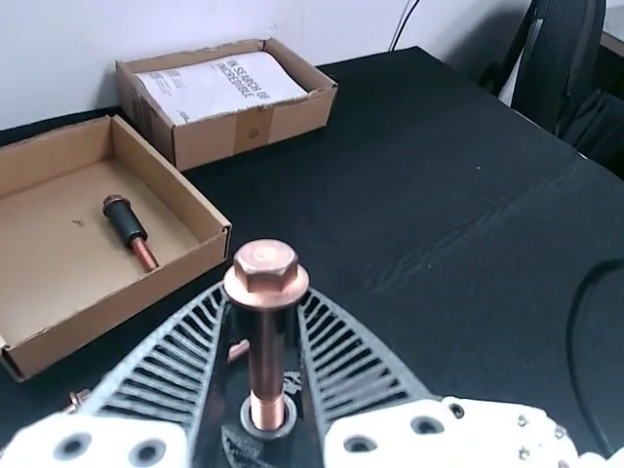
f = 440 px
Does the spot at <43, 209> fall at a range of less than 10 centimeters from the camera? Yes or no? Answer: No
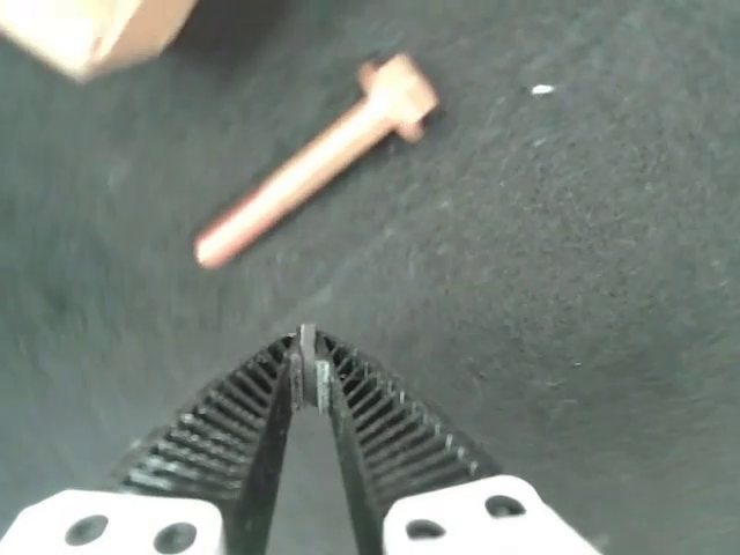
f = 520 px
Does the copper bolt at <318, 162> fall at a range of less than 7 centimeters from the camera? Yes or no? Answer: No
